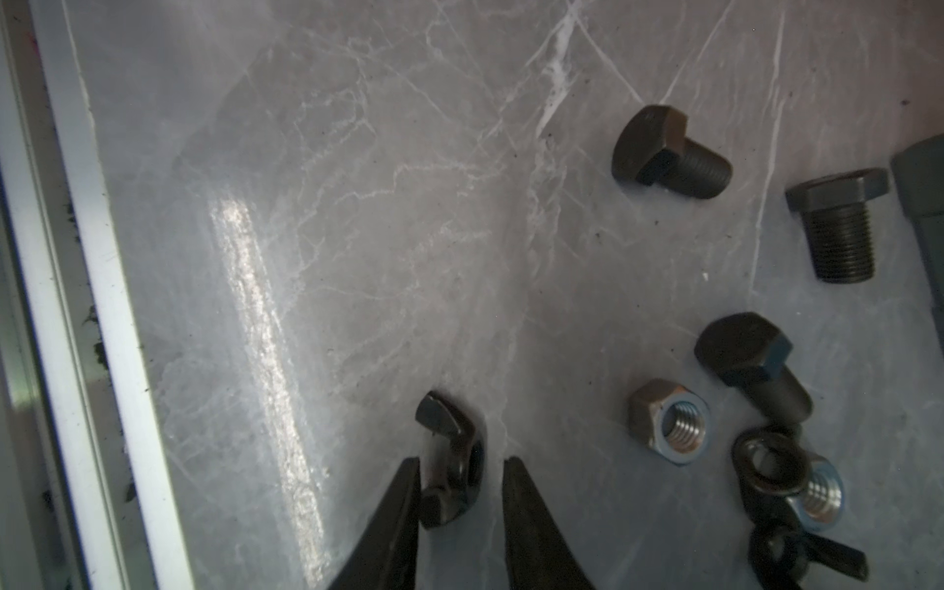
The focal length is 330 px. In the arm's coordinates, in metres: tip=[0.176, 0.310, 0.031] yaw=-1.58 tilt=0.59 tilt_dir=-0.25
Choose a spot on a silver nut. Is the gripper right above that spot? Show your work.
Silver nut: at (660, 416)
Spot straight below the gripper: (455, 468)
Offset right in the image ≈ 0.072 m
Offset up in the image ≈ 0.010 m
Image right, in the arm's axes = (cos(yaw), sin(yaw)) = (cos(-1.58), sin(-1.58)) = (-0.009, -1.000)
Image up, in the arm's axes = (-sin(yaw), cos(yaw)) = (1.000, -0.009)
Move = offset right × image right + offset up × image up = 0.072 × (-0.009, -1.000) + 0.010 × (1.000, -0.009) = (0.009, -0.072) m
Goal = tip + move = (0.176, 0.310) + (0.009, -0.072) = (0.185, 0.238) m
Distance to move = √(0.009² + (-0.072)²) = 0.073 m
Lined up (within 0.02 m)? 0.073 ≥ 0.02, so no
